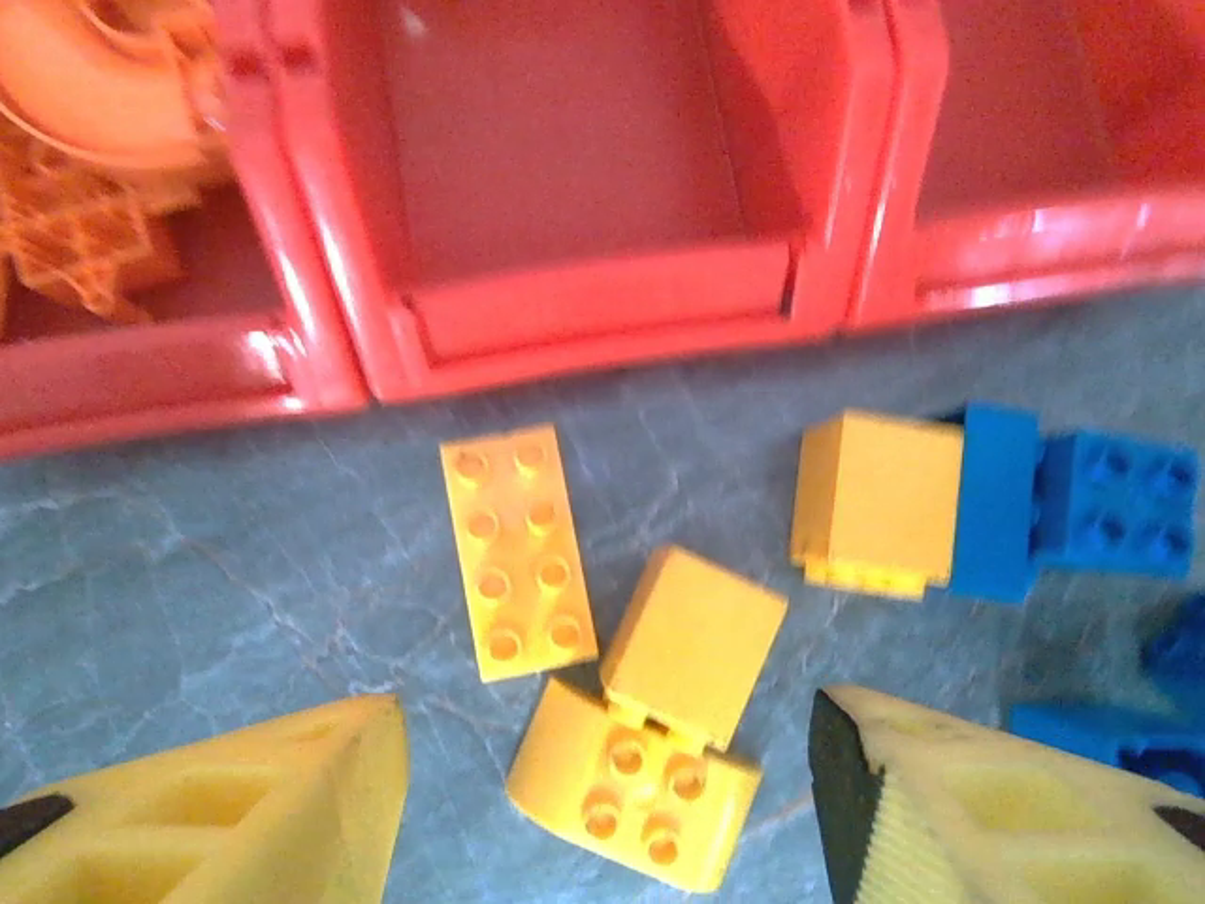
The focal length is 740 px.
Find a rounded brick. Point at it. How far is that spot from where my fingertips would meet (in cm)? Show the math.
Where the fingertips would meet: pixel (602, 727), depth: about 9.4 cm
Rounded brick: pixel (629, 797), depth: about 18.2 cm
Ahead = object depth - fingertip depth = 18.2 - 9.4 = 8.8 cm
Right of the fingertips: about 0.8 cm
Down from the fingertips: about 5.0 cm
Total distance = sqrt(ahead^2 + right^2 + down^2) = sqrt(8.8^2 + 0.8^2 + 5.0^2) = 10.2 cm
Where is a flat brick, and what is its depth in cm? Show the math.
Position in the image: (518, 550)
Edges: (496, 433), (540, 670)
Size in pixels = sqrt((540 - 496)^2 + (670 - 433)^2) = 241 px
True size: about 6.4 cm
Distance = focal length * true size / size in pixels = 740 * 6.4 / 241 = 19.7 cm
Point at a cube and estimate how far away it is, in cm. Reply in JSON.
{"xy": [697, 637], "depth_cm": 17.6}
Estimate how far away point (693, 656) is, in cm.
17.6
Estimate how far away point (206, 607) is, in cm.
20.1
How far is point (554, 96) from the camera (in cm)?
22.3
